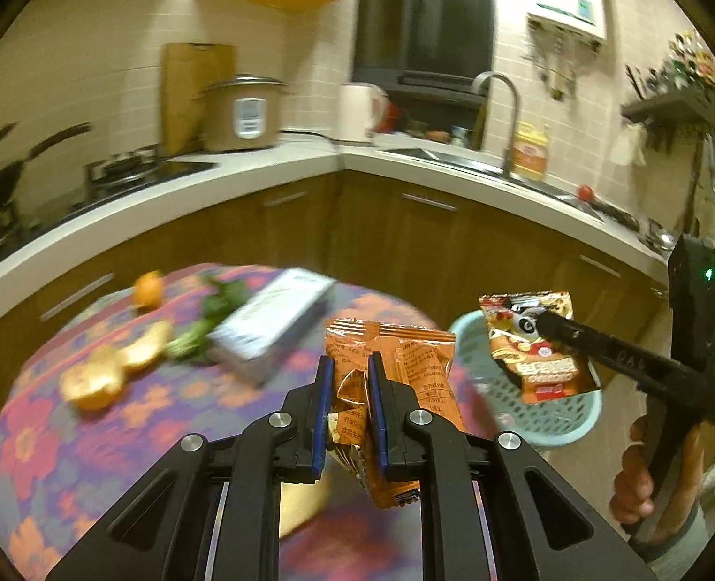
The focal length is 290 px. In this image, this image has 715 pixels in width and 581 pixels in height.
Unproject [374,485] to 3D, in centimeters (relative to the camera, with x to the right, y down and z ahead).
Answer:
(0.6, 6.8, 8.4)

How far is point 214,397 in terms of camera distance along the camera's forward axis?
222 mm

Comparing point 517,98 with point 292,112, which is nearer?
point 517,98

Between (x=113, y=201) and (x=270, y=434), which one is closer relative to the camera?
(x=270, y=434)

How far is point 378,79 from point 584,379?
1.49 meters

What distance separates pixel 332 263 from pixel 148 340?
731 mm

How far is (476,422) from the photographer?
0.22 meters

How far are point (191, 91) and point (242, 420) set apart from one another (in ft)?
3.48

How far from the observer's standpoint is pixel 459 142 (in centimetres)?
109.9

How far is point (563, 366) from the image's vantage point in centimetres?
16.5

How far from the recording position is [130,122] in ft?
1.96

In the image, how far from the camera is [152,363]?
237mm

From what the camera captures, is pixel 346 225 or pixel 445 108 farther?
pixel 445 108

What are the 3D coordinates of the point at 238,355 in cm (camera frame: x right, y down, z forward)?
(-10.0, 5.5, 22.5)

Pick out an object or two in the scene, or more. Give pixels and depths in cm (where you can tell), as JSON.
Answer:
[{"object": "orange snack wrapper", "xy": [399, 357], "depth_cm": 13.0}, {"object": "white carton", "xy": [277, 324], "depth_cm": 25.2}, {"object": "kitchen counter", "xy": [446, 169], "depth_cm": 67.8}, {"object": "rice cooker", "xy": [242, 113], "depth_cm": 65.0}, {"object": "chip bag", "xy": [535, 352], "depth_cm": 17.9}, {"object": "flowered table", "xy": [47, 427]}]

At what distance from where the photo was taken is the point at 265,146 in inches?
30.13

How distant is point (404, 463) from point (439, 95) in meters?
1.41

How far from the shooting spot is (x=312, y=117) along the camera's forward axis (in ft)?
3.62
